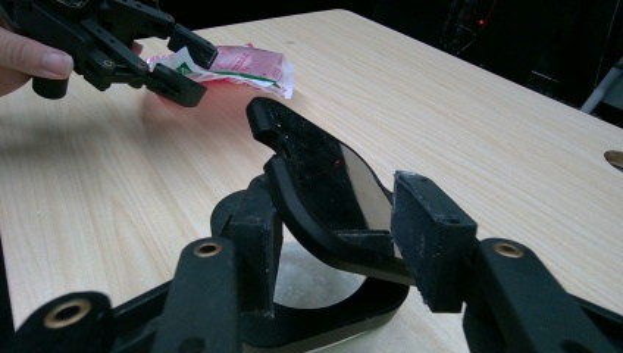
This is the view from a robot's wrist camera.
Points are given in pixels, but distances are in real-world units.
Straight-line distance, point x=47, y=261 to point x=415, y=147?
12.5 inches.
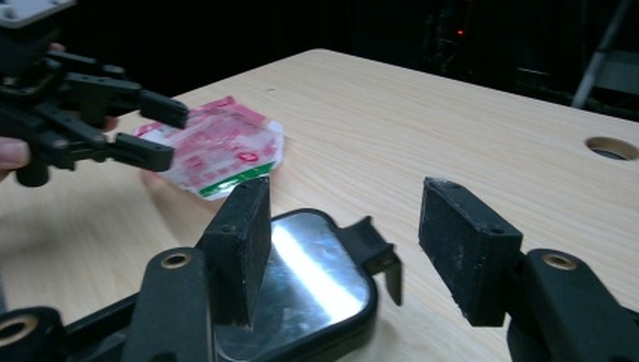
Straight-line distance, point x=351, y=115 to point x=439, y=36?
64.9 inches.
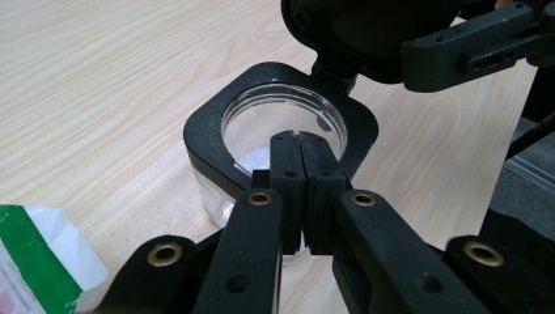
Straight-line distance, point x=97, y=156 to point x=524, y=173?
54.3 inches.
